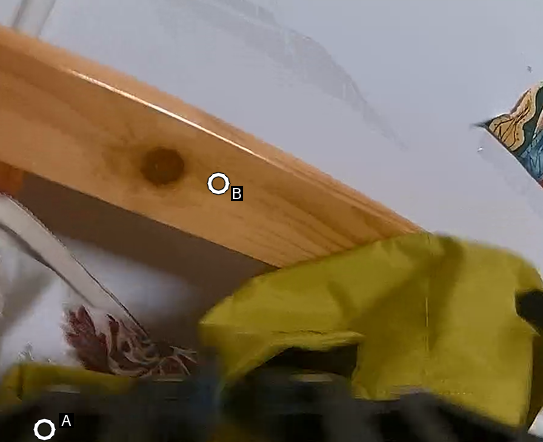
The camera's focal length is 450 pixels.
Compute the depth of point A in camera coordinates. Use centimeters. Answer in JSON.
{"result_cm": 7.1}
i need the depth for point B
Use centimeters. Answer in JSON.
{"result_cm": 23.7}
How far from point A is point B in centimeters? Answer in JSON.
{"result_cm": 17.6}
